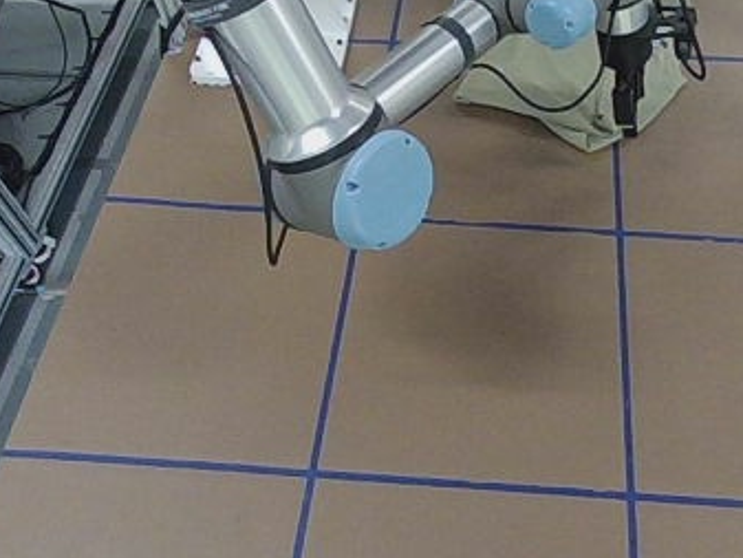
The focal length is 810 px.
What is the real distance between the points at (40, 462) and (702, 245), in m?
0.95
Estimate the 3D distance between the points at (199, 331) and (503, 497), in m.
0.48
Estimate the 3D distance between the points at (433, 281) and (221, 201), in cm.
36.5
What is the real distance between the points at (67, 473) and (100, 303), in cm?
24.6
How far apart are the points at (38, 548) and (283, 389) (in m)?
0.34
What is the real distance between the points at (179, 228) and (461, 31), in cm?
54.5
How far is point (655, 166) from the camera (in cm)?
131.8
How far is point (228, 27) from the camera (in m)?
0.68
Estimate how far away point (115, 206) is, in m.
1.26
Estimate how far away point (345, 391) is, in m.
1.09
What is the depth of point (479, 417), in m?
1.07
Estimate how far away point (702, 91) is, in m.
1.42
